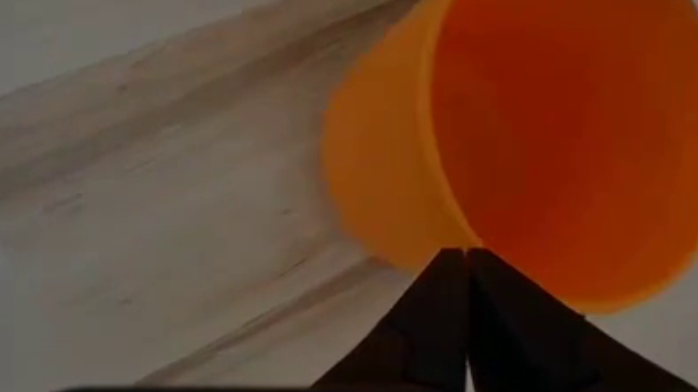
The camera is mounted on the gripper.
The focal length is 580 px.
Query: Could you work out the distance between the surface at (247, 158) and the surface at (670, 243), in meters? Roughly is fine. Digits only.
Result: 0.13
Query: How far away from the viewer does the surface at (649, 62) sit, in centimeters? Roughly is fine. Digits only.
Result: 14
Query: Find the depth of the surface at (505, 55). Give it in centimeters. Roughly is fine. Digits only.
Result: 18
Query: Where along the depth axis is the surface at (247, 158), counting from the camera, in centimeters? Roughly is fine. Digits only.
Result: 19
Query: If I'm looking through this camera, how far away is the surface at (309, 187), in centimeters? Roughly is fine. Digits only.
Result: 20
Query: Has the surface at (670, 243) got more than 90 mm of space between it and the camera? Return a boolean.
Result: True
